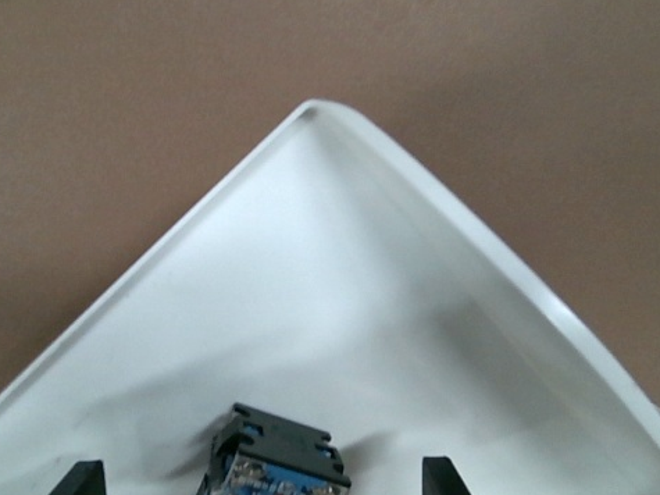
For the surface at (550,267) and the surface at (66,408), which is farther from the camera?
Depth comparison of the surface at (550,267) and the surface at (66,408): the farther is the surface at (550,267).
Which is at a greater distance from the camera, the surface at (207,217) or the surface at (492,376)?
Of the surface at (207,217) and the surface at (492,376), the camera is farther from the surface at (492,376).
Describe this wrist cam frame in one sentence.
A close view into the corner of a white, raised-edge tray on a brown surface, with a small black and blue part lying in it and dark gripper tips at the bottom edge.
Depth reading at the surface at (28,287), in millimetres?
The camera sees the surface at (28,287) at a depth of 218 millimetres.
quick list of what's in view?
A white tray, a black and blue component, two black gripper tips and a brown surface.
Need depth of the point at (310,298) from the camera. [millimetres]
The distance between the lens and the point at (310,298) is 159 millimetres.
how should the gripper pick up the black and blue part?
Gently, by its black casing sides.
